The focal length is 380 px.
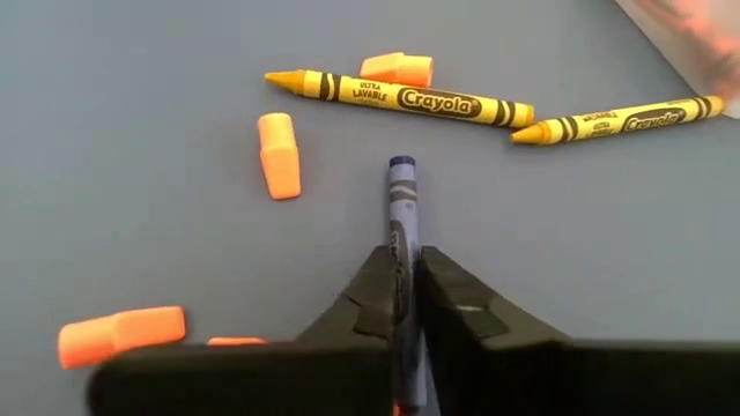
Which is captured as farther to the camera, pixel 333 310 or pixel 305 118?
pixel 305 118

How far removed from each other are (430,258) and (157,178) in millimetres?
76

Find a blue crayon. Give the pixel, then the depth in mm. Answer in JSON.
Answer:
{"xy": [404, 202], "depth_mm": 104}

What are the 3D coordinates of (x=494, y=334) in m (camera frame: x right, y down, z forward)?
(0.020, 0.021, 0.061)

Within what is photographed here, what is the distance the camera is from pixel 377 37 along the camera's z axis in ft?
0.422

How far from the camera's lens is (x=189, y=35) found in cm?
11.9

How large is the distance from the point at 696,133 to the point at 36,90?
0.699 ft

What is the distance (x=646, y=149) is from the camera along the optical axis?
0.417 ft

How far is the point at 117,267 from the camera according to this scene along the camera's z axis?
0.092 metres

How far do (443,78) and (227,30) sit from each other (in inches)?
2.86

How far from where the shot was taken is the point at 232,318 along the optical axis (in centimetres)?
9.2

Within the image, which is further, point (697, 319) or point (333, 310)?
point (697, 319)

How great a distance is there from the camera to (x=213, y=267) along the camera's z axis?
0.095 metres

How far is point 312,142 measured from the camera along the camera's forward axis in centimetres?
11.1

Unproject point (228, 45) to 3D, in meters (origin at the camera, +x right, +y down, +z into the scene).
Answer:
(-0.045, -0.052, 0.119)

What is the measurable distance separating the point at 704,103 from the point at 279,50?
15.0 centimetres

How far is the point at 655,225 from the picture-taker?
0.383 feet

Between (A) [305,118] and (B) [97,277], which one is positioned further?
(A) [305,118]
